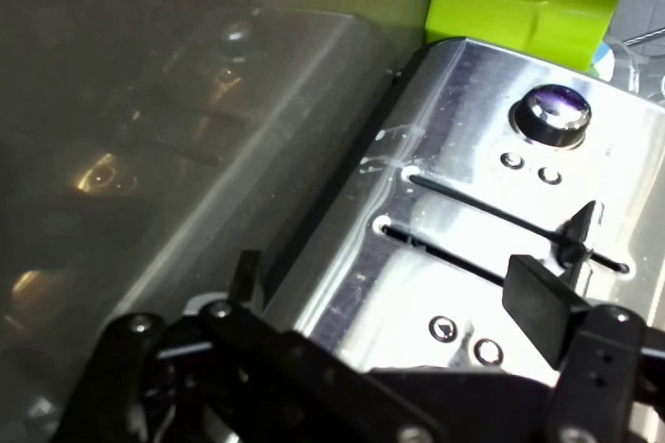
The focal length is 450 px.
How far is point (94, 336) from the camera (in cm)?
14.3
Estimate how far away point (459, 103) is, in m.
0.260
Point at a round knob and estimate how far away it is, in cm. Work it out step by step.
Position in the image: (552, 114)
Opposite edges: (520, 102), (586, 127)
Span in pixels = √((586 − 520)² + (127 − 102)²) = 71 px
Real span ≈ 3.5 cm
Depth = focal length × real span ÷ span in pixels = 450 × 3.5 ÷ 71 = 22.2 cm
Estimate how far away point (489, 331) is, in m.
0.190
